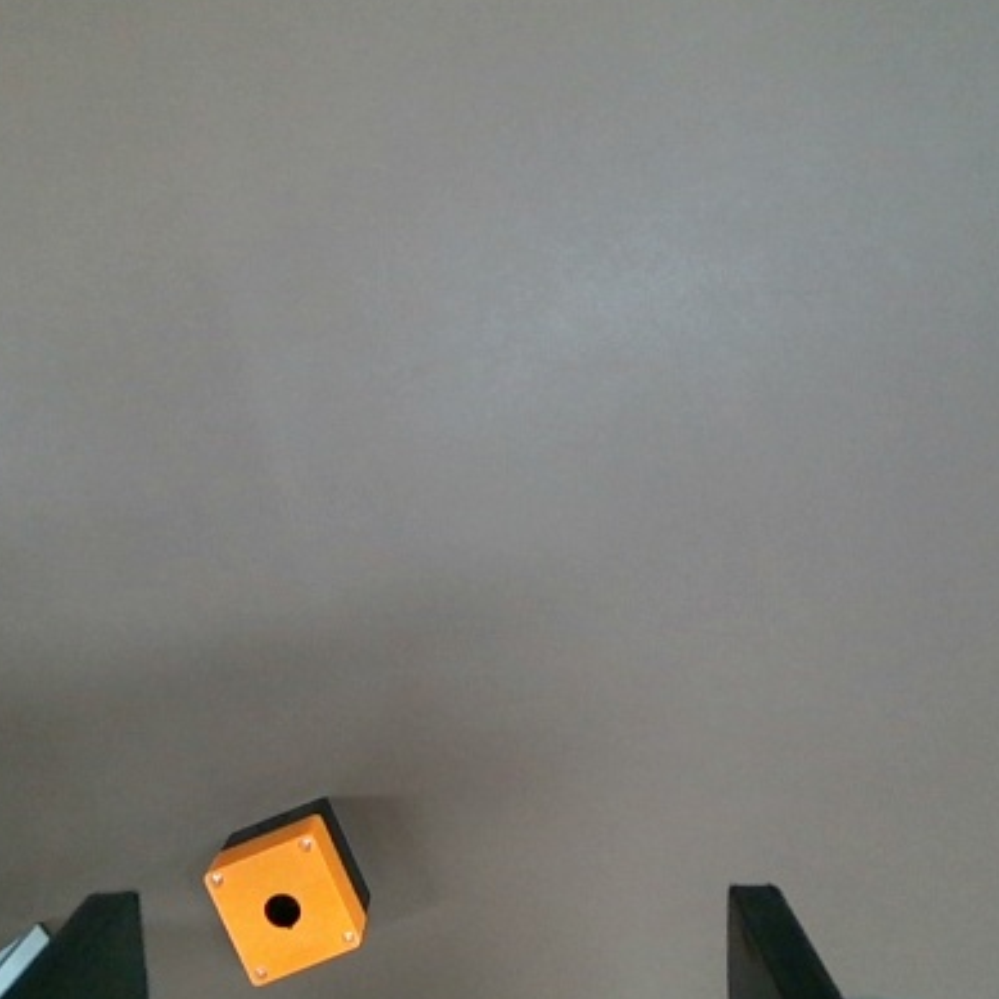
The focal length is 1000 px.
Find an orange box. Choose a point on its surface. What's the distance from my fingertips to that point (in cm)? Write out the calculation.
Where the fingertips would meet: at (436, 902), depth: about 16.4 cm
Orange box: at (286, 889), depth: about 59.5 cm
Forward = object depth - fingertip depth = 59.5 - 16.4 = 43.1 cm
Right of the fingertips: about -11.9 cm
Down from the fingertips: about 15.0 cm
Straight-line distance = sqrt(forward^2 + right^2 + down^2) = sqrt(43.1^2 + (-11.9)^2 + 15.0^2) = 47.2 cm
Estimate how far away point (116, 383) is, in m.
0.619
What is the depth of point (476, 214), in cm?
61.1
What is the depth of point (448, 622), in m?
0.640
